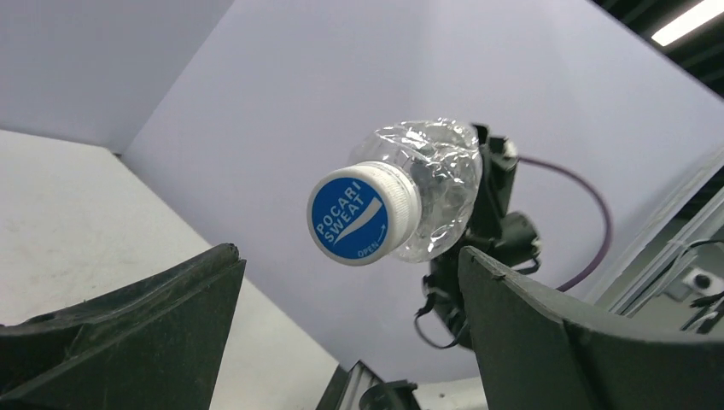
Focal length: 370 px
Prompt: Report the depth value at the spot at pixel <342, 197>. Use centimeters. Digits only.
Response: 10.6

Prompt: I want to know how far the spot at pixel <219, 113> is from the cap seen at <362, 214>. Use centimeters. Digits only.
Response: 84.4

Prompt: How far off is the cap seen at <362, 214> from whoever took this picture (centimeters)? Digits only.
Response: 10.4

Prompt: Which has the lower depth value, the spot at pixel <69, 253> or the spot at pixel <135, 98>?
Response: spot at pixel <69, 253>

